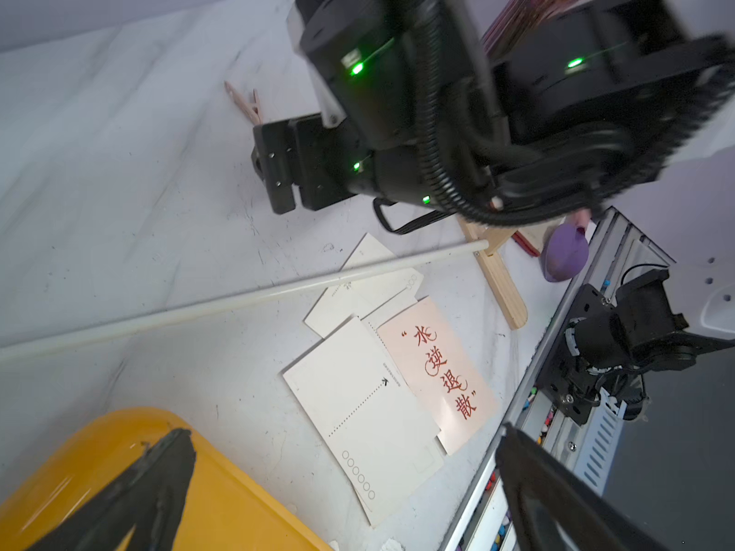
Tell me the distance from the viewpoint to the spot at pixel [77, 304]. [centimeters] 27.5 centimeters
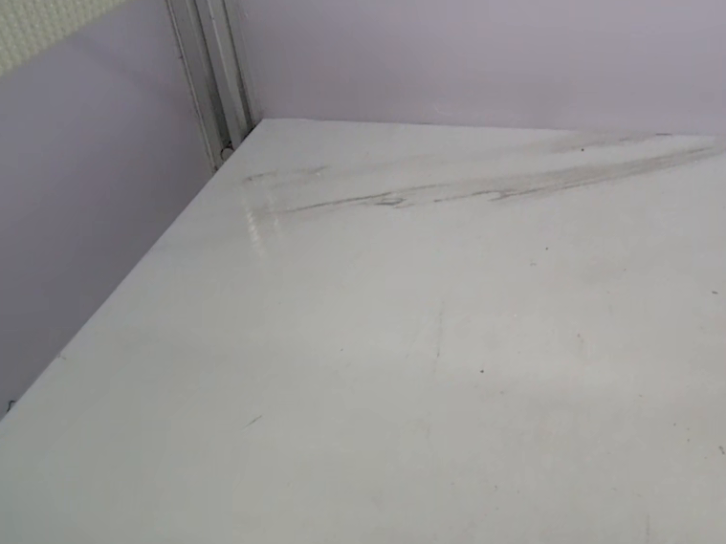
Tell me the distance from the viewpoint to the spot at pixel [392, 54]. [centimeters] 44.4 centimeters
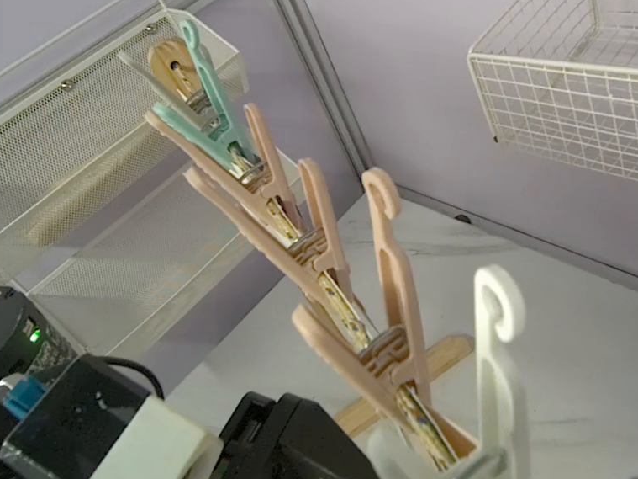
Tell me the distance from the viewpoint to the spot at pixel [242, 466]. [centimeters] 22.9 centimeters
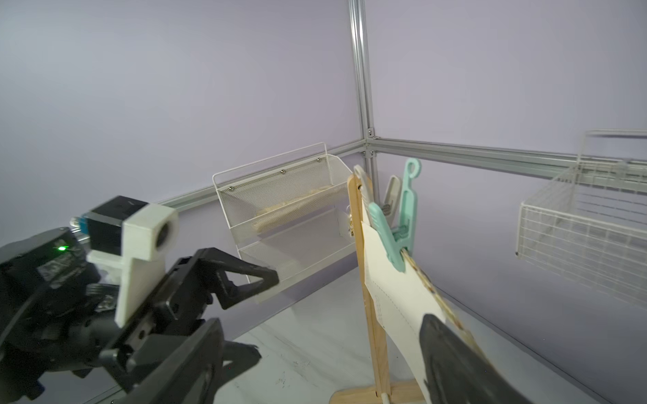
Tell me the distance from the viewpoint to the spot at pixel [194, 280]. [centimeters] 22.0 centimeters
